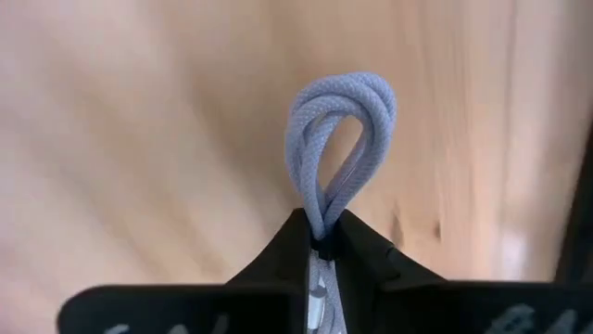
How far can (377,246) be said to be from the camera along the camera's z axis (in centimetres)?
7.5

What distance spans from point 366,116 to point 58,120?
0.294 feet

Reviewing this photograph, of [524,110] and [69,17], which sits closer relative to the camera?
[69,17]

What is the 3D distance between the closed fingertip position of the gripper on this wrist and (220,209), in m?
0.039

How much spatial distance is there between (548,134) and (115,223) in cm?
17.2

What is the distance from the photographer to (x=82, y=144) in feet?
0.301

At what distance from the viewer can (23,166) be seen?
0.092m

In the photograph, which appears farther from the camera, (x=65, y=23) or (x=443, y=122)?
(x=443, y=122)

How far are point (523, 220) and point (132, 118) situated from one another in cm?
17.4

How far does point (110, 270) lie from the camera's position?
11.9cm

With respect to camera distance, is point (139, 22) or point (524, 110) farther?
point (524, 110)

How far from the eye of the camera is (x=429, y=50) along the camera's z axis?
3.72 inches

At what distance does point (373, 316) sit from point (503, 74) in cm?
9.4

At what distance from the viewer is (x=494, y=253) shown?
154mm

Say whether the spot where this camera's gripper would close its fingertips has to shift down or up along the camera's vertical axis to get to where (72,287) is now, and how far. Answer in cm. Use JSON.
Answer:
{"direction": "down", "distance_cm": 2.9}

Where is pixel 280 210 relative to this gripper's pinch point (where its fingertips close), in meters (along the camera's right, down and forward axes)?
(-0.016, -0.003, 0.008)

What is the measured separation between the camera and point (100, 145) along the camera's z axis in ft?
0.305

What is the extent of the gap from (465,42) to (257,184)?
84 mm

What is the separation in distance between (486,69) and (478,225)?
0.076m

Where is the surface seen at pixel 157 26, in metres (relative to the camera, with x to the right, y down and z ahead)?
(-0.037, -0.038, 0.079)

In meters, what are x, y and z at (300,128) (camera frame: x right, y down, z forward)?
(0.002, -0.012, 0.086)

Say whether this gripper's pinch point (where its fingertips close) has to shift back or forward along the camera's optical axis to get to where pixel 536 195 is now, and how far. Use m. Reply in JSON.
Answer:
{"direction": "forward", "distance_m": 0.028}

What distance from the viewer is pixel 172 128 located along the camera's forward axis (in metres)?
0.094

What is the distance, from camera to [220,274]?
13.0 cm

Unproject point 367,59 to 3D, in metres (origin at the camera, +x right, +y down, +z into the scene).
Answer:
(0.022, -0.034, 0.093)
